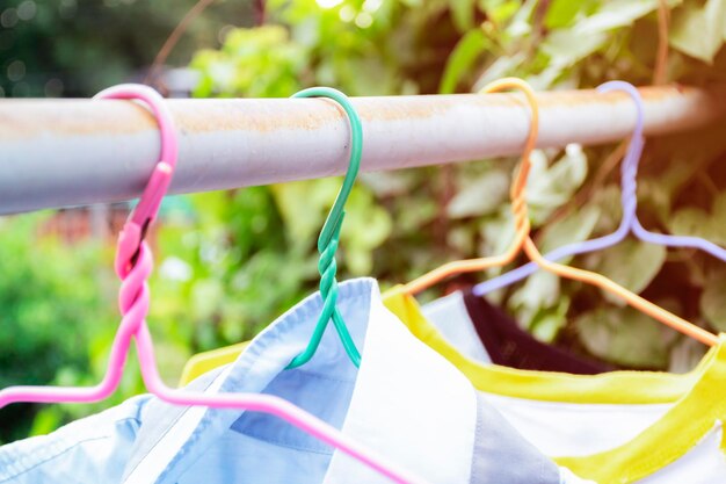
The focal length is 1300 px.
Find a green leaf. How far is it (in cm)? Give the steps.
Position in the image: (624, 337)
Edge pixels: (575, 322), (667, 351)
Span in pixels = sqrt((667 - 575)^2 + (351 - 322)^2) = 96 px
Real span: about 7.2 cm
Distance from the camera = focal length * real span / span in pixels = 1300 * 7.2 / 96 = 97.5 cm
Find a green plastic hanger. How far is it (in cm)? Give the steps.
Position in the image: (334, 233)
Edge pixels: (304, 363), (341, 94)
Span in pixels = sqrt((341 - 304)^2 + (363 - 94)^2) = 272 px
Real span: about 12.6 cm
Distance from the camera = focal length * real span / span in pixels = 1300 * 12.6 / 272 = 60.2 cm
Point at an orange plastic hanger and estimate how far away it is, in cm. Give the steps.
Position in the image: (532, 247)
Edge pixels: (481, 89), (713, 345)
Span in pixels = sqrt((713 - 481)^2 + (345 - 89)^2) = 345 px
Real span: about 20.4 cm
Distance from the camera = focal length * real span / span in pixels = 1300 * 20.4 / 345 = 76.9 cm
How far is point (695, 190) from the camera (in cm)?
97.5
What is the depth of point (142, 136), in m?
0.51
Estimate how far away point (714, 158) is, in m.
0.94
